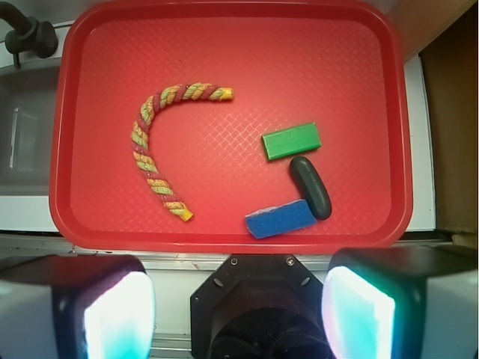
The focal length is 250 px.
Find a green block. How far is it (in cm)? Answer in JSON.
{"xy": [291, 141], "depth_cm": 27.1}
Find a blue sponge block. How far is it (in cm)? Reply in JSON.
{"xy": [279, 218], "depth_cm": 25.5}
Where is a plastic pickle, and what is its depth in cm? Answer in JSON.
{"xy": [311, 187], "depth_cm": 25.2}
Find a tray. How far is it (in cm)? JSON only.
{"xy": [224, 232], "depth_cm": 27.7}
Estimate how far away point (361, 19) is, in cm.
28.5
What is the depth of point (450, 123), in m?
0.25
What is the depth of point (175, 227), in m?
0.28
